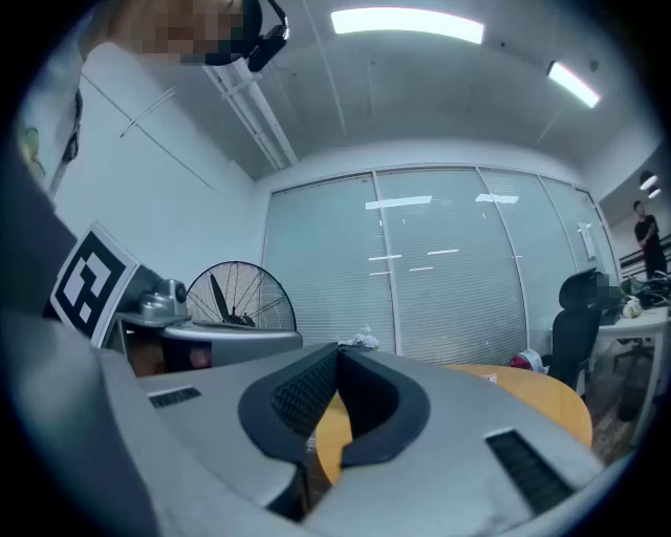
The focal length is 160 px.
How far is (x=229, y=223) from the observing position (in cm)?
134.5

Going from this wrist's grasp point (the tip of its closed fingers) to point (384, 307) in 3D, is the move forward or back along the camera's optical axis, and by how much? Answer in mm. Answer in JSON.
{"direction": "forward", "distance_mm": 975}

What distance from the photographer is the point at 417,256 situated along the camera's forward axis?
1.122 meters

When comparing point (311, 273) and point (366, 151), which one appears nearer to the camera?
point (311, 273)

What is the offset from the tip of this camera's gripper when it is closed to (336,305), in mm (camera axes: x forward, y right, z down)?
(1057, 6, 239)

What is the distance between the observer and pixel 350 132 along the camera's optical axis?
1647mm

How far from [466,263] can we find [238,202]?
2218mm

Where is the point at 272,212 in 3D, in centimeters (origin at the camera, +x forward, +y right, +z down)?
(156.3, -67.9, -57.8)

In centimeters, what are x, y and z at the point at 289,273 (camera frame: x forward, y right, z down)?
(132.5, -39.6, 5.5)

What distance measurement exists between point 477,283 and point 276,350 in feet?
4.634

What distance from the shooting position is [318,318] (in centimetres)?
116.9

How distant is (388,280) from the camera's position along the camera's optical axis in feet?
3.687

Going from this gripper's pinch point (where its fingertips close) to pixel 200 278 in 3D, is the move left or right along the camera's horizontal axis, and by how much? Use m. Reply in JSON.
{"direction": "left", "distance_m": 0.875}

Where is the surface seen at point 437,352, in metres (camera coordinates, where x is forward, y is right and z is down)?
(0.915, 0.710, 0.602)

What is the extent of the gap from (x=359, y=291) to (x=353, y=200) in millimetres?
807

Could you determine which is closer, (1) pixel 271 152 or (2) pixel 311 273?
(2) pixel 311 273

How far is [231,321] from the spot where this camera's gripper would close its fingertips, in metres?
0.983

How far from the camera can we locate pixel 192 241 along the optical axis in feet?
3.151

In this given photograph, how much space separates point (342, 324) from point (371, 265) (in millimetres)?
489

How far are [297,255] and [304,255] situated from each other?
2.78 inches

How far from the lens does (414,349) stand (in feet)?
3.143

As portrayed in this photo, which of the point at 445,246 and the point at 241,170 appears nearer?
the point at 445,246

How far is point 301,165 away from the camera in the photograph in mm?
1662

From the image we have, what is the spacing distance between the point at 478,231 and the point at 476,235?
2.02 inches

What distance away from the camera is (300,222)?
143.5 centimetres
